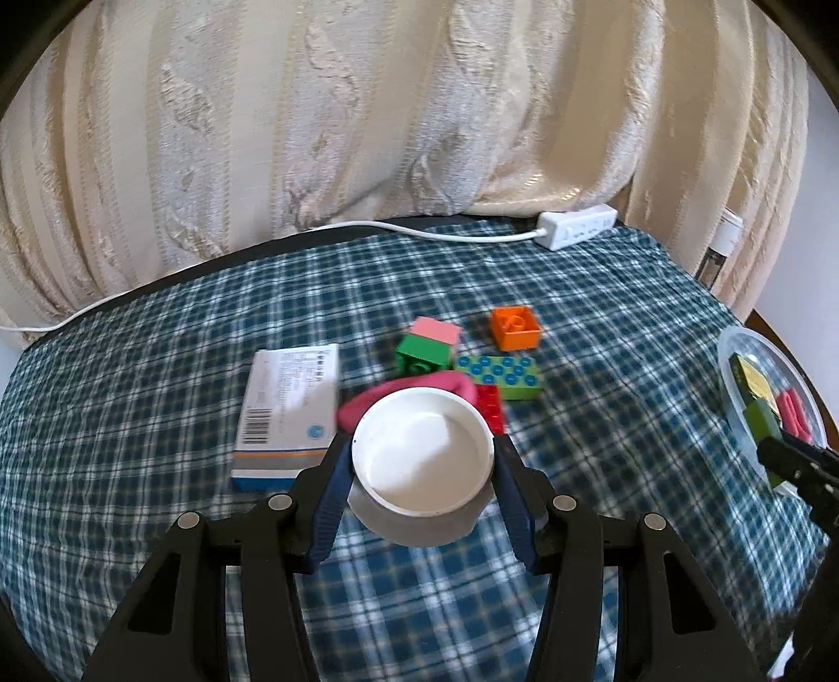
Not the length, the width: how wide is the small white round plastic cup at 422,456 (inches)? 1.9 in
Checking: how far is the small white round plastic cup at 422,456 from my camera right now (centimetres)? 11.2 cm
